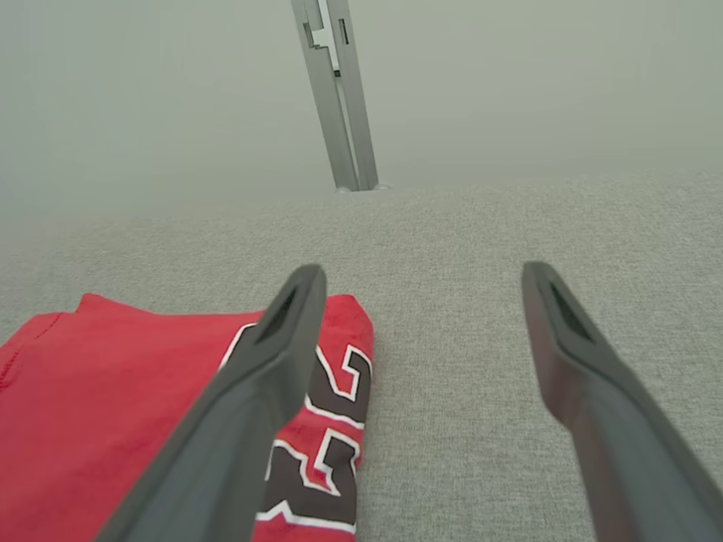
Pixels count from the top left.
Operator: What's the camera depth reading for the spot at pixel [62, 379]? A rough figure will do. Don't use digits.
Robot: Twenty-six centimetres.
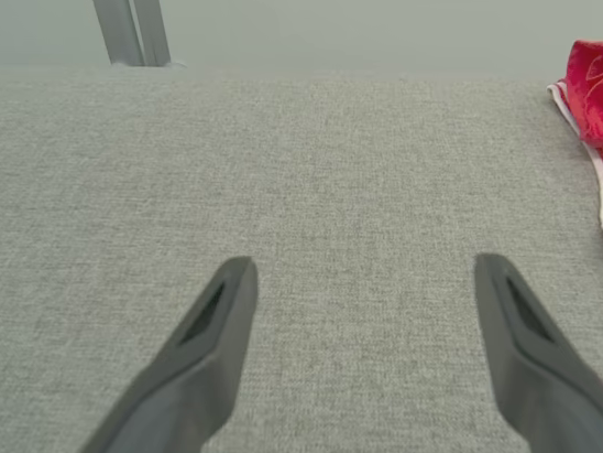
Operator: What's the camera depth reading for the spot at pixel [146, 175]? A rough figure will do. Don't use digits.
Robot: Twenty-five centimetres.
